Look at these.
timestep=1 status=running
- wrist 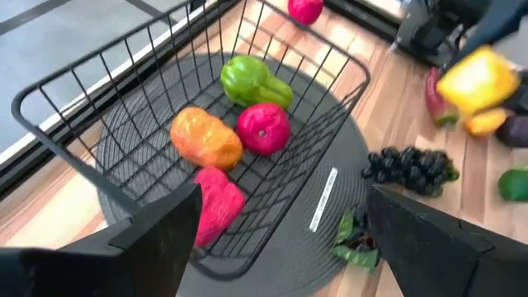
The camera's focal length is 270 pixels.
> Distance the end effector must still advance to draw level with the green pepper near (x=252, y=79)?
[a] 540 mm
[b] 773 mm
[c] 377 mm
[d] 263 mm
[d] 263 mm
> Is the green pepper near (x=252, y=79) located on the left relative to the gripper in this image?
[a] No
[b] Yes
[b] Yes
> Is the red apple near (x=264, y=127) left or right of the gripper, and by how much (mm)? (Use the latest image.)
Left by 13 mm
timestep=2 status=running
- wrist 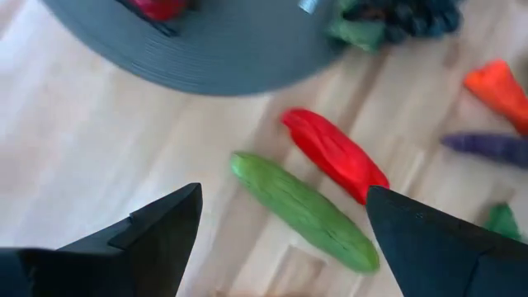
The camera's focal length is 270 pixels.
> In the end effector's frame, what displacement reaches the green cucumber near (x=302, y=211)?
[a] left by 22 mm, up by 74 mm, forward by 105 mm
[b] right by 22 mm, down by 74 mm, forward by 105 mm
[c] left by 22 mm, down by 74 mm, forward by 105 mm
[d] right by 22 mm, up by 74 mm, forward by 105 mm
[b] right by 22 mm, down by 74 mm, forward by 105 mm
